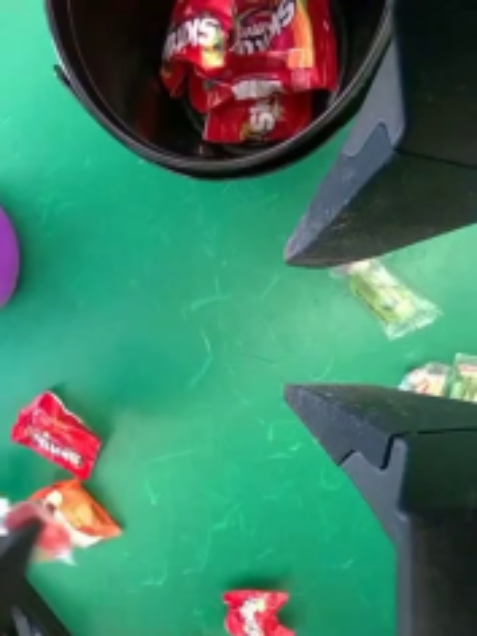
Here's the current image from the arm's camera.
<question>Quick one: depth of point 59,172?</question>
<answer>approx. 328 millimeters</answer>
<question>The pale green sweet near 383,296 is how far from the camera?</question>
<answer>approx. 297 millimeters</answer>
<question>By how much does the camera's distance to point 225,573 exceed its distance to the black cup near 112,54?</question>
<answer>approx. 161 millimeters</answer>
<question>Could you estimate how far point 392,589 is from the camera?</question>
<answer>approx. 354 millimeters</answer>
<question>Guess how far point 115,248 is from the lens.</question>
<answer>approx. 333 millimeters</answer>
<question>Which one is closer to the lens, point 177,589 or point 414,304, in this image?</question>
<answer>point 414,304</answer>
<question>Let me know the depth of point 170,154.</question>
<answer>approx. 194 millimeters</answer>
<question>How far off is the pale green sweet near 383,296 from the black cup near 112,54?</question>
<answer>approx. 212 millimeters</answer>
